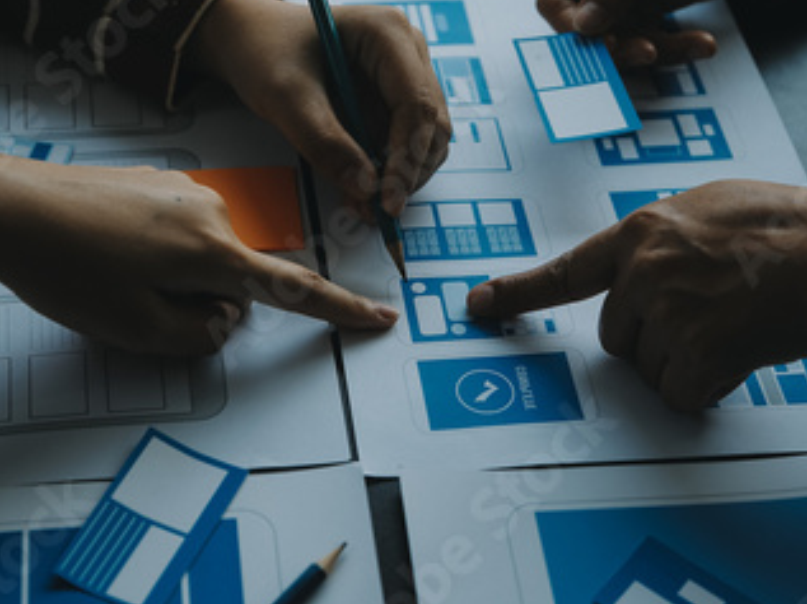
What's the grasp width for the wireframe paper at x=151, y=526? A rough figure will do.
approx. 4 cm
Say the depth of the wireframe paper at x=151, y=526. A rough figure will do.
approx. 60 cm
